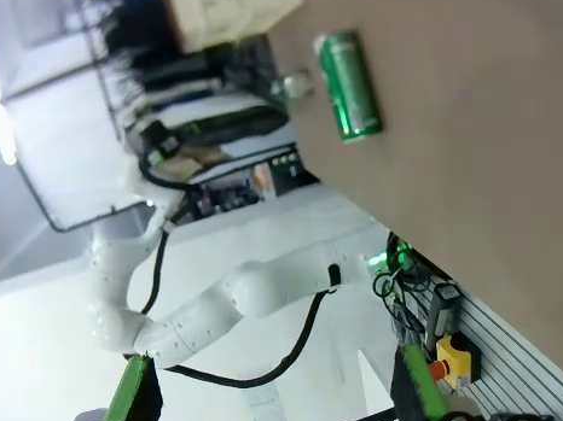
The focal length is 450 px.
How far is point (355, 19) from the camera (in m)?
0.486
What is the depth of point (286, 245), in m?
1.668
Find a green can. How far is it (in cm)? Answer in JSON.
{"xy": [338, 51], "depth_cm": 49.9}
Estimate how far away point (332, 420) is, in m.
1.807
